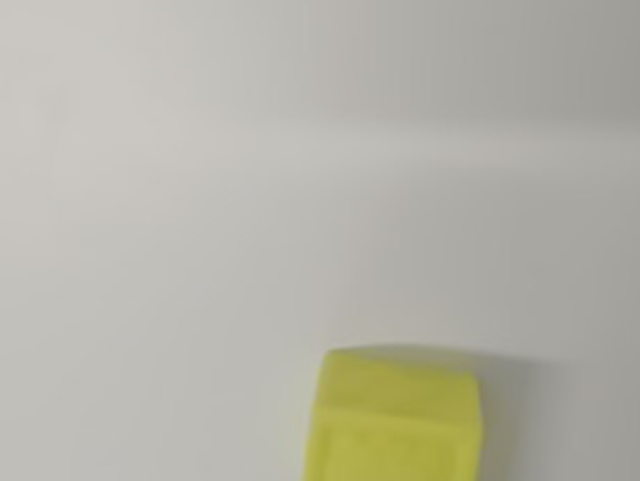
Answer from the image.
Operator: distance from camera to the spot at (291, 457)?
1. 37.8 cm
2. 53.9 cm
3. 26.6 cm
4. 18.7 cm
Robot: 1
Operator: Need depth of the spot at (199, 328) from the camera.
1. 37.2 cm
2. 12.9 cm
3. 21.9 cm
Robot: 1
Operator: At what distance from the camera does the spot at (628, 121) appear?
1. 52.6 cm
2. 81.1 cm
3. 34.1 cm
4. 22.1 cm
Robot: 3
